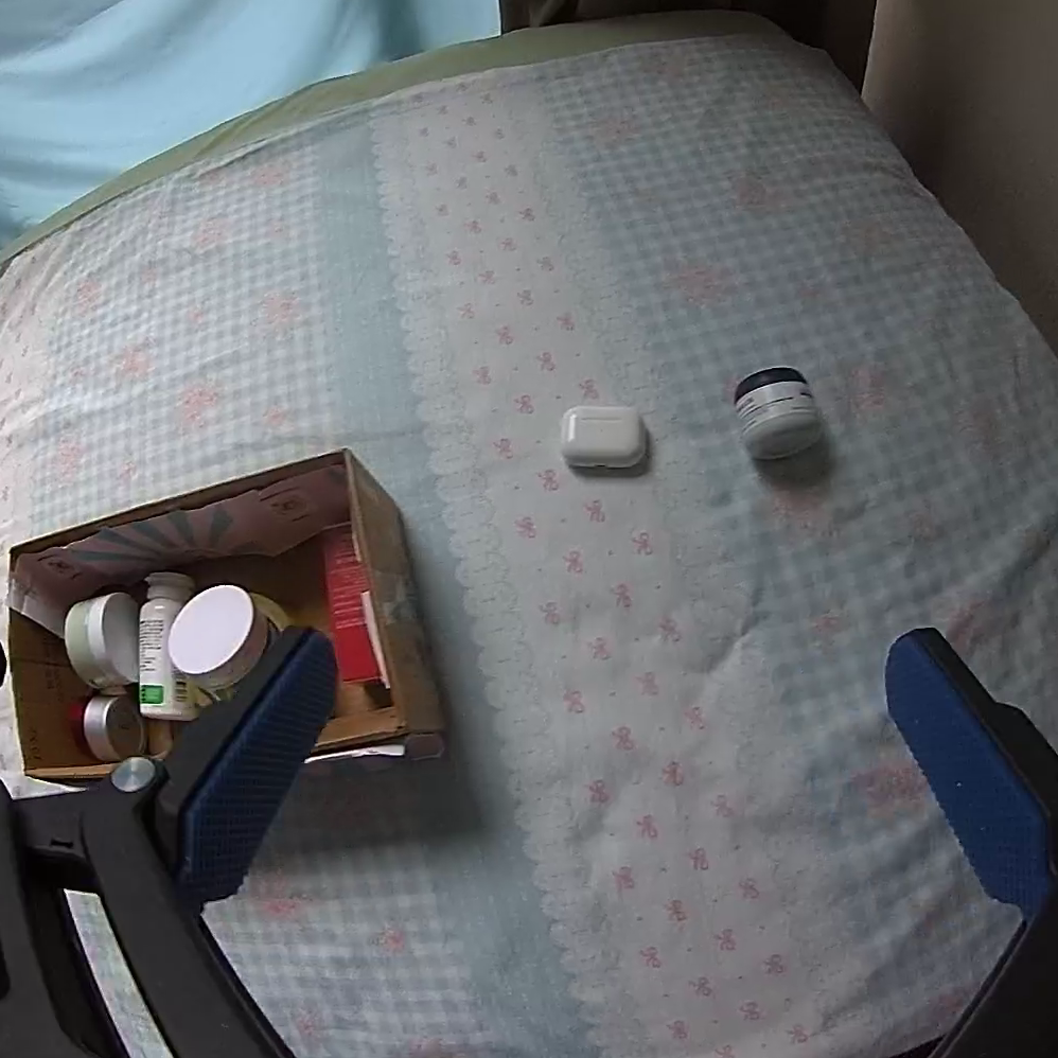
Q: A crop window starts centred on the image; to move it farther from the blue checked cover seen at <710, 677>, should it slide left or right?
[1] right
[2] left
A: 2
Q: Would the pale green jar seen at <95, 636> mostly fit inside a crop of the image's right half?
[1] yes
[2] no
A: 2
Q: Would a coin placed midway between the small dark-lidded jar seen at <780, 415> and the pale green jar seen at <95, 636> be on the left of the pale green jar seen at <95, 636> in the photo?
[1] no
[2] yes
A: 1
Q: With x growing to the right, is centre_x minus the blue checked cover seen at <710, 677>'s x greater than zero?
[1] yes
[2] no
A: 2
